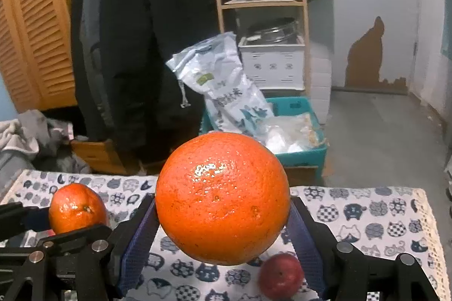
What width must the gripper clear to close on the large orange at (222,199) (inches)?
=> 2.5 inches
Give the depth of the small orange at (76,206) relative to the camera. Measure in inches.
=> 5.0 inches
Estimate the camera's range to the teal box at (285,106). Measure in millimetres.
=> 762 millimetres
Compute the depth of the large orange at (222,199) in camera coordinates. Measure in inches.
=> 3.5 inches
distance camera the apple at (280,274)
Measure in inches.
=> 11.0 inches
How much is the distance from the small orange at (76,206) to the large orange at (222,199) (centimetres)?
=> 10.5 centimetres
